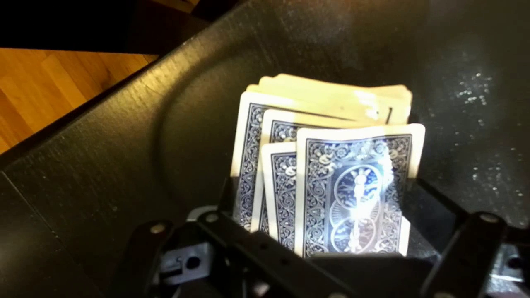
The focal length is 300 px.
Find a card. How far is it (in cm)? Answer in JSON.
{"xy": [357, 162], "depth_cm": 14.6}
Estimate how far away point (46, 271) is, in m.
0.217
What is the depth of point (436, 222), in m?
0.130
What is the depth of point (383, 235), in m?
0.156
